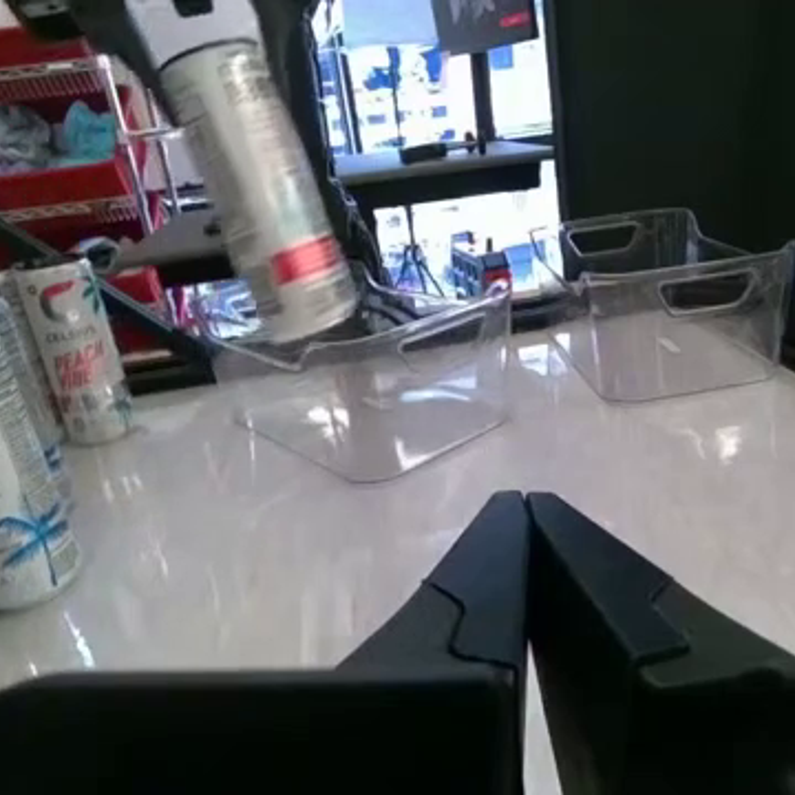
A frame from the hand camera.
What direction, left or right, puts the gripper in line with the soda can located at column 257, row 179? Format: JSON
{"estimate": "left"}
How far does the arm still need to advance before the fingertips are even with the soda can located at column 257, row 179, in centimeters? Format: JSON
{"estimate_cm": 29.6}
